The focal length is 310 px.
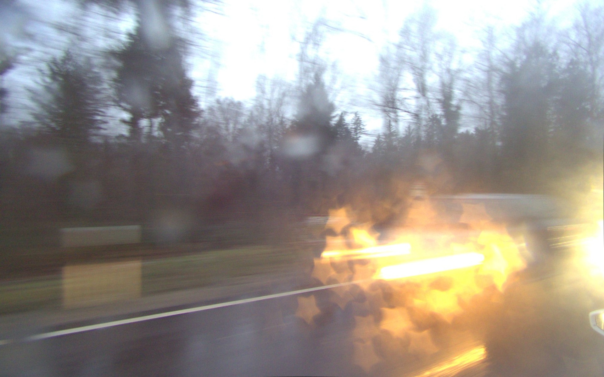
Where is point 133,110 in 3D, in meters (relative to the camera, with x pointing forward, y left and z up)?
(20.28, 11.18, 5.08)

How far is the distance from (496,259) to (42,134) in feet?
50.0

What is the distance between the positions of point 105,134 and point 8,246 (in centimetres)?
1267

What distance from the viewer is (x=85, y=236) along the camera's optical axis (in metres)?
8.05

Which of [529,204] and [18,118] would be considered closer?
[529,204]

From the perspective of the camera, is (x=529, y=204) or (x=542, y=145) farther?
(x=542, y=145)

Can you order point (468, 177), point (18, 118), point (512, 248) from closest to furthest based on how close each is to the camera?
1. point (512, 248)
2. point (18, 118)
3. point (468, 177)

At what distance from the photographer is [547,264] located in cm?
500

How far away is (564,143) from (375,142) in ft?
44.2

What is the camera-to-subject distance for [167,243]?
8.97 m

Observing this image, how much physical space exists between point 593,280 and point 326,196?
40723 millimetres

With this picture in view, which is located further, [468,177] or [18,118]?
[468,177]

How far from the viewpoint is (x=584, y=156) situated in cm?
2979

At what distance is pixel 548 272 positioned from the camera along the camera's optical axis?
517 centimetres

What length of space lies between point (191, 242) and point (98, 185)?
6232mm

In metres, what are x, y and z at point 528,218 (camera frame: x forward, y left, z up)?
(5.07, -3.67, -0.44)

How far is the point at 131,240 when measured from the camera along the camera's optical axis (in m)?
8.44

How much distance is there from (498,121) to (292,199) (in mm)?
16558

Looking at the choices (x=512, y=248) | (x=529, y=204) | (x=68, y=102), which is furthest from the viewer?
(x=68, y=102)

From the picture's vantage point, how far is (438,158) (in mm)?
29517

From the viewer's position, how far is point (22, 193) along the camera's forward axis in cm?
1432

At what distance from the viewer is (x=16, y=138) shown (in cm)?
1300

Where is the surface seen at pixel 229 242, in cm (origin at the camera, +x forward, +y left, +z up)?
(970, 233, -155)
